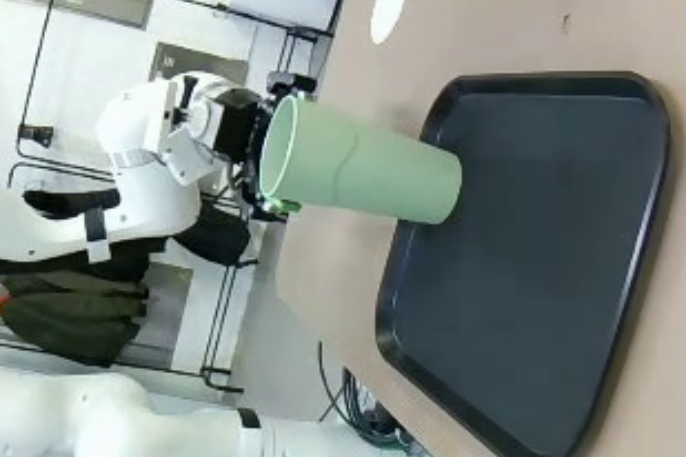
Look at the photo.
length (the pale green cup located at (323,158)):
6.7 inches
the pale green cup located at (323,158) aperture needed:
2.8 inches
